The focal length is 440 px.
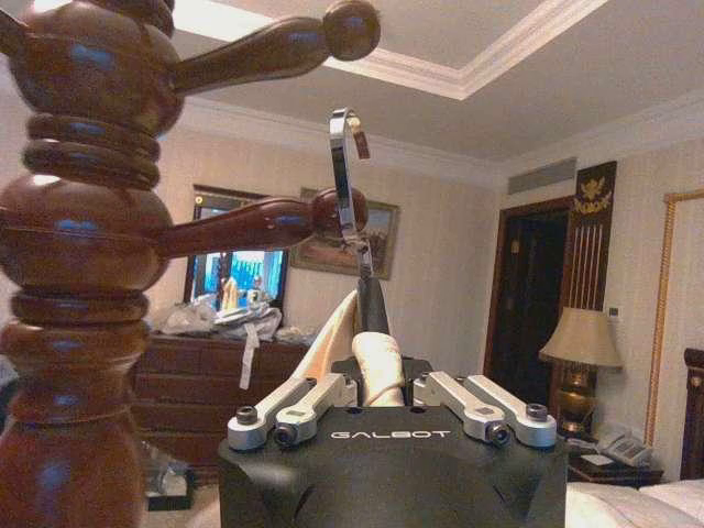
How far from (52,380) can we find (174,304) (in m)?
2.799

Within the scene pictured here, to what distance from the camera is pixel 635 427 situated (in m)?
2.380

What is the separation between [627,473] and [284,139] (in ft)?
9.740

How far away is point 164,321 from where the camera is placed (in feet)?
8.962

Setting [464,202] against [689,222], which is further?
[464,202]

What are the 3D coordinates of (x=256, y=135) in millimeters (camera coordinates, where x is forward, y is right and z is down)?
(3265, -733, -1006)

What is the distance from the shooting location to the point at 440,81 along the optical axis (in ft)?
8.506

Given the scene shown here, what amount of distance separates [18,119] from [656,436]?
4250mm

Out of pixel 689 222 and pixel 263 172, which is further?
pixel 263 172

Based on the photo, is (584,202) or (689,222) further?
(584,202)

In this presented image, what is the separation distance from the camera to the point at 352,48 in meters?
0.245

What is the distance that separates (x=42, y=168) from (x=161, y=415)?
2.782 meters

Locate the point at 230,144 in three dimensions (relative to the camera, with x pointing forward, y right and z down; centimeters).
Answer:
(320.9, -91.6, -92.4)

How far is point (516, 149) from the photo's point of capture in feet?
11.265

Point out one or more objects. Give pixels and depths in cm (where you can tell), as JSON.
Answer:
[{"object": "silver wire hook", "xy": [347, 182]}, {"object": "cream fabric", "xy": [336, 336]}, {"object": "turned-wood stand", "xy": [88, 220], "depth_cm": 22.4}]

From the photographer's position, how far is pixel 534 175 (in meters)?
3.477

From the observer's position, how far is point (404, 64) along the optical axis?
2498 millimetres

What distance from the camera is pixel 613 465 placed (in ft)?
6.791
